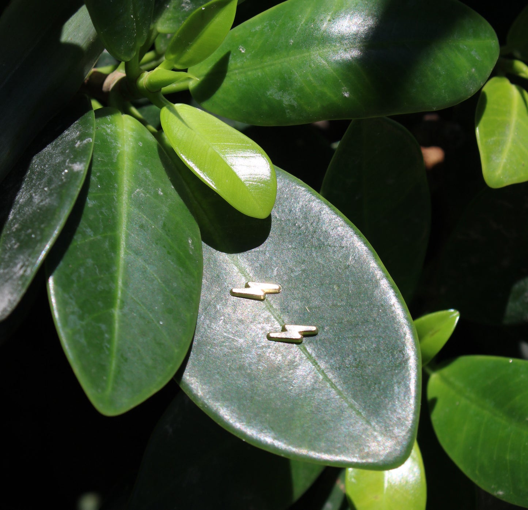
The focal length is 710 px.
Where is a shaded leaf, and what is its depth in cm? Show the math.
Location: (126, 271)
Edges: (122, 410), (131, 119)
Size in pixels = sqrt((131 - 122)**2 + (410 - 119)**2) = 291 px
Real size ~ 4.5 cm
Distance from the camera = focal length * real size / size in pixels = 710 * 4.5 / 291 = 11.0 cm
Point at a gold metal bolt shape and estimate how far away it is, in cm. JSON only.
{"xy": [256, 290], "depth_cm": 12.1}
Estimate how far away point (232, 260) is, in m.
0.124
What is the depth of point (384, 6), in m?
0.122
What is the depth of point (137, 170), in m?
0.117
